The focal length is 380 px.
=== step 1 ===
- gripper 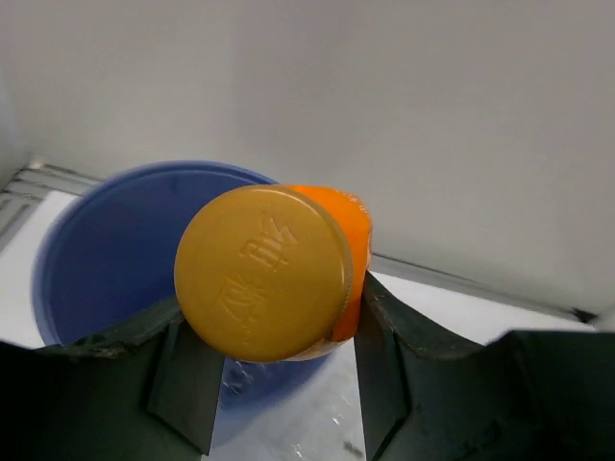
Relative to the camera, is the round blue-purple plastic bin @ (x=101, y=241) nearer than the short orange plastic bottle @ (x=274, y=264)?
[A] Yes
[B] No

B

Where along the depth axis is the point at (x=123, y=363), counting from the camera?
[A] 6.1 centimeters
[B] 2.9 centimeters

A

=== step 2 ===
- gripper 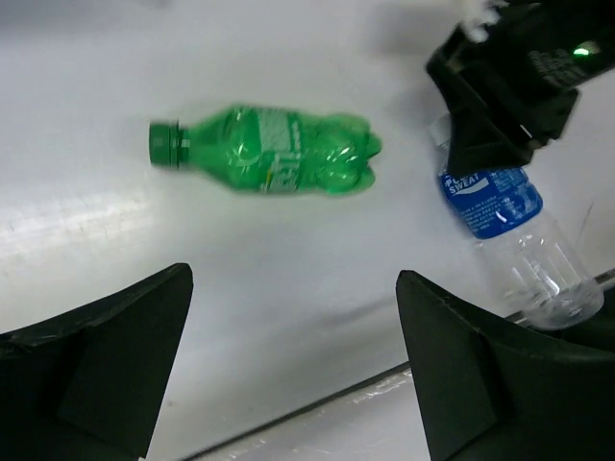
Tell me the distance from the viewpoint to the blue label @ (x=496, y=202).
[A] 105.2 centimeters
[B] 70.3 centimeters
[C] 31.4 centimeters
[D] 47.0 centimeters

C

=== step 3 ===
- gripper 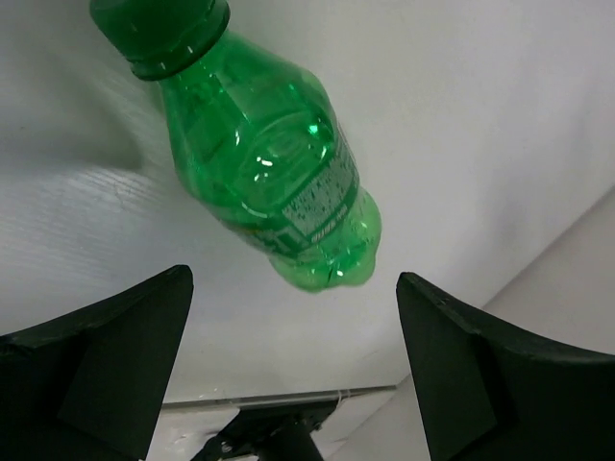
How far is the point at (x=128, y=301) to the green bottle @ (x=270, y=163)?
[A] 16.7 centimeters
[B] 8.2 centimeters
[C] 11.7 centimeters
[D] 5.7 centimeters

D

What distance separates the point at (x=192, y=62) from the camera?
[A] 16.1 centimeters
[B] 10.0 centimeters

B

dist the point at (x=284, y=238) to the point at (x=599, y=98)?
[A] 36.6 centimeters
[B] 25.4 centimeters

A

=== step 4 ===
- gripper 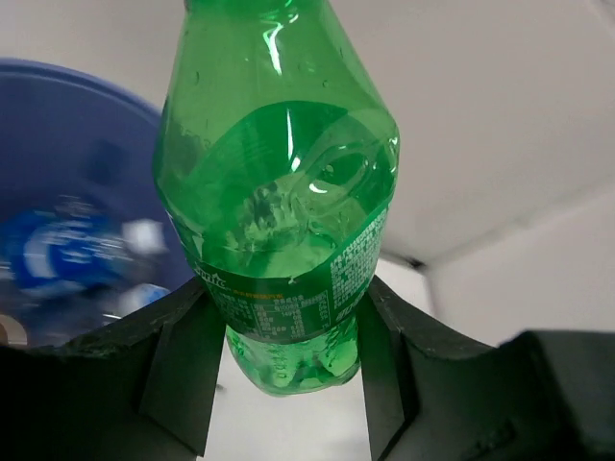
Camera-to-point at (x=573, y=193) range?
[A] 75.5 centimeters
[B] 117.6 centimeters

A

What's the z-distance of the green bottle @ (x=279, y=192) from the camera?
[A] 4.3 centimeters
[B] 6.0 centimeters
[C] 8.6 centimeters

C

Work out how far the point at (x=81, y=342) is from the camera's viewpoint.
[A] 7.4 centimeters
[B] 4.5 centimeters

A

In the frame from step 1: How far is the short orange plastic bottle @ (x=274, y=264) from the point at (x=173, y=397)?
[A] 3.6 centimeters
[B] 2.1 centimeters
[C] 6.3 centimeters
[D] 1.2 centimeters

A

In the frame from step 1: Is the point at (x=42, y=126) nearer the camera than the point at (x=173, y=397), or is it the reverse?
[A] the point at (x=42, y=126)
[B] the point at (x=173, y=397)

B

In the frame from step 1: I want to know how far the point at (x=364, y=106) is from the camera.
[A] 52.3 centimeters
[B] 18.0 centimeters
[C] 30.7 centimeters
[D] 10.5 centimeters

A

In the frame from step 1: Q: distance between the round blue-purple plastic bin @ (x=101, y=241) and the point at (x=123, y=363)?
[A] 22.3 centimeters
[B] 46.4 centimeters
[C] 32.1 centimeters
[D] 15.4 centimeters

C

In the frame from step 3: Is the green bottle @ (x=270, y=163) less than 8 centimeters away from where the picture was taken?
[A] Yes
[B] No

B

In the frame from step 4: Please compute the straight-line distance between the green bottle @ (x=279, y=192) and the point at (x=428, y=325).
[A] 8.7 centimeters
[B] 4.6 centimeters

B

